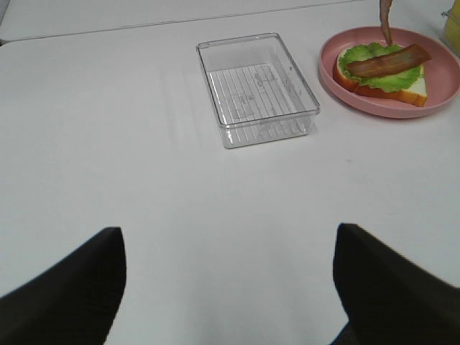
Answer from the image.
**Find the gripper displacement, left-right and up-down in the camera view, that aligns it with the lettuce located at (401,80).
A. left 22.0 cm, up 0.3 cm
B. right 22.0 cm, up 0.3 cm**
B.

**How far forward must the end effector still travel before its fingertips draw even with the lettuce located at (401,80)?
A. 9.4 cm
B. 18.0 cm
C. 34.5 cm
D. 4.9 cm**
C.

